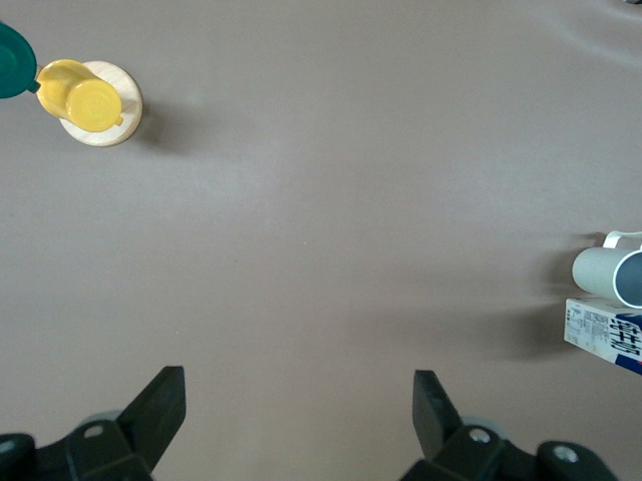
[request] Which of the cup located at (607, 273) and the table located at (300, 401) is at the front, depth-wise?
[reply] cup
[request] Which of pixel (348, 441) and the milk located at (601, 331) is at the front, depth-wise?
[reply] milk located at (601, 331)
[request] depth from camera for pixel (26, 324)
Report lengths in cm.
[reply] 64.0
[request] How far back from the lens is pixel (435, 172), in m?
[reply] 0.626
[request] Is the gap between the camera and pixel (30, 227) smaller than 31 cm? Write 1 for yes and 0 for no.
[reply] 0
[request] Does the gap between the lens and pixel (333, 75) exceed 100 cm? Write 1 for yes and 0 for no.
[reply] 0
